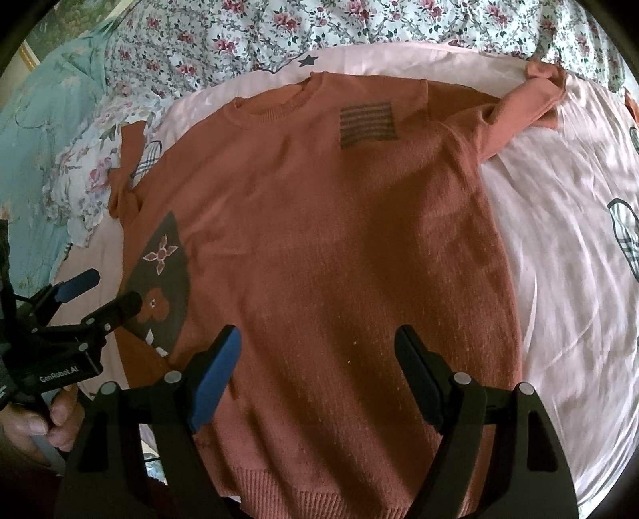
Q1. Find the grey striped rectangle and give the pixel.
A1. <370, 124>

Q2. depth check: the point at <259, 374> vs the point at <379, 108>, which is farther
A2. the point at <379, 108>

